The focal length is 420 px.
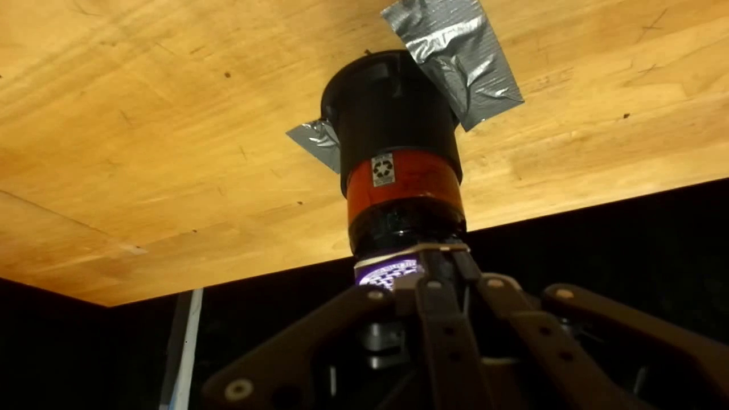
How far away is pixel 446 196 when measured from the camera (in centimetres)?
24.1

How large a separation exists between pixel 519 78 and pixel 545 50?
0.083 feet

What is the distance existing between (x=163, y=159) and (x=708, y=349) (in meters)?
0.368

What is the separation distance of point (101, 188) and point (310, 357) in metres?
0.382

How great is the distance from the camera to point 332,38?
0.257 metres

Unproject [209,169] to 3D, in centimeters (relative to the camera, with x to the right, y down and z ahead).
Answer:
(-13.9, -3.3, 37.1)

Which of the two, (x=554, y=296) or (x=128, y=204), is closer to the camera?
(x=554, y=296)

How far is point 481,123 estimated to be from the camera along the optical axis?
1.090 ft

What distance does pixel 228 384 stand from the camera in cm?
8.6

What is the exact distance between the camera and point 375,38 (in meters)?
0.259

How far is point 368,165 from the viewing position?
0.822 ft

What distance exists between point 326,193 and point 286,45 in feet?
0.586

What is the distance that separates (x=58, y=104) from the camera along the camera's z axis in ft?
0.966

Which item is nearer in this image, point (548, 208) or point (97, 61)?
point (97, 61)

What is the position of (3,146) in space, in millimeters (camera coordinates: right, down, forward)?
(-288, -48, 331)

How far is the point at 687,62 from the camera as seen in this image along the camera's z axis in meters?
0.286

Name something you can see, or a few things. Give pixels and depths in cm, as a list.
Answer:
- elastic (390, 257): 22.4 cm
- bottle (406, 218): 22.9 cm
- recycling symbol (383, 169): 24.5 cm

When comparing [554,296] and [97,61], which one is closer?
[554,296]
